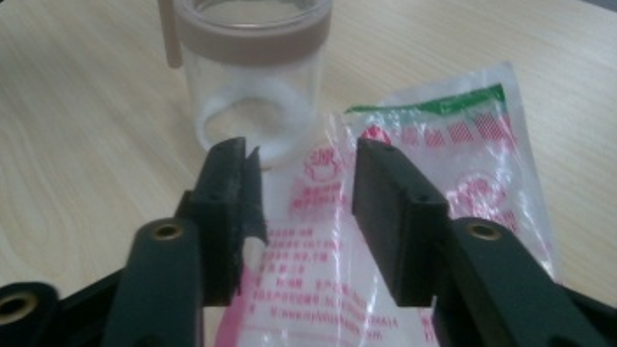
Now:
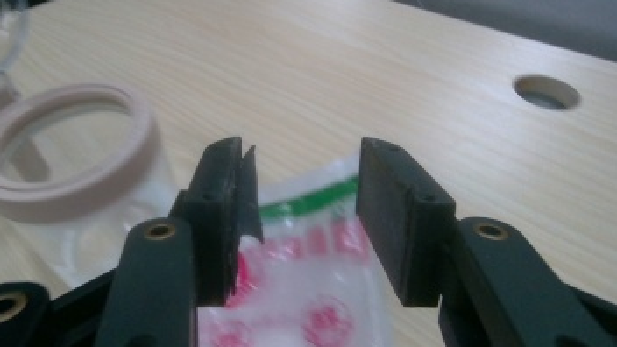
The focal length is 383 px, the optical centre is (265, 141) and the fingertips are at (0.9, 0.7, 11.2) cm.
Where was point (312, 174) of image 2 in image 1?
[449, 83]
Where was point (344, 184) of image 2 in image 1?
[482, 93]
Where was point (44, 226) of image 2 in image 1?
[221, 65]
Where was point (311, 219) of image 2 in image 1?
[448, 120]
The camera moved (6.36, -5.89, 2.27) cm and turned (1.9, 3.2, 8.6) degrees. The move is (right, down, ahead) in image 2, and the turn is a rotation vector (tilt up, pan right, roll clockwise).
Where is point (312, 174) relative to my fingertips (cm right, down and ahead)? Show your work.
In image 1: (449, 83)
Lens distortion: small
Without the rotation = (449, 83) rotated by (-1.9, -3.2, -8.6) degrees = (413, 73)
Disparity in x = 413 - 312 = 101 px
Pixels from centre = 413 - 265 = 148 px
Depth = (focal length * move right - pixels from centre * move ahead) / disparity = (383 * 6.36 - 148 * 2.27) / 101 = (2435.88 - 335.96) / 101 = 2099.92 / 101 = 20.8 cm
Right of the camera = (x - centre x) * depth / focal length = (312 - 265) * 20.8 / 383 = 2.6 cm
Down from the camera = (y - centre y) * depth / focal length = (174 - 141) * 20.8 / 383 = 1.8 cm
From the fingertips = (right, down, depth) - fingertips = (2.6, 1.8, 20.8) - (0.9, 0.7, 11.2) = (1.7, 1.1, 9.6) cm
Between the fingers? no
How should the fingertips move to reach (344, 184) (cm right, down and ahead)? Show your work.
In image 1: (482, 93)
Lens distortion: small
Without the rotation = (482, 93) rotated by (-1.9, -3.2, -8.6) degrees = (445, 78)
Disparity in y = 78 - 184 = -106 px
Pixels from centre = 78 - 141 = -63 px
Depth = (focal length * move down - pixels from centre * move ahead) / disparity = (383 * (-5.89) - (-63) * 2.27) / (-106) = (-2255.87 - (-143.01)) / (-106) = -2112.86 / (-106) = 19.9 cm
Right of the camera = (x - centre x) * depth / focal length = (344 - 265) * 19.9 / 383 = 4.1 cm
Down from the camera = (y - centre y) * depth / focal length = (184 - 141) * 19.9 / 383 = 2.2 cm
From the fingertips = (right, down, depth) - fingertips = (4.1, 2.2, 19.9) - (0.9, 0.7, 11.2) = (3.2, 1.5, 8.7) cm
Between the fingers? no
